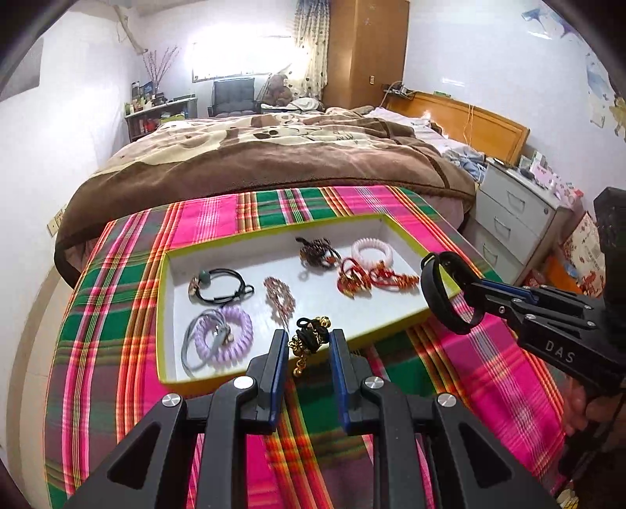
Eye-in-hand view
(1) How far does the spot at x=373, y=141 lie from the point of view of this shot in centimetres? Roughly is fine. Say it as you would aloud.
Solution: One hundred centimetres
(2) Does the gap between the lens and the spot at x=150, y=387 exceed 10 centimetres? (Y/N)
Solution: Y
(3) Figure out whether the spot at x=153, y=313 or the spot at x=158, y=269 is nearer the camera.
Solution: The spot at x=153, y=313
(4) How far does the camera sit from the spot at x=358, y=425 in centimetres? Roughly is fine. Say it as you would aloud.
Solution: Seven centimetres
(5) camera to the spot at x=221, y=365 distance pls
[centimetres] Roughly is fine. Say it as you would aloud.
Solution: Seventeen centimetres
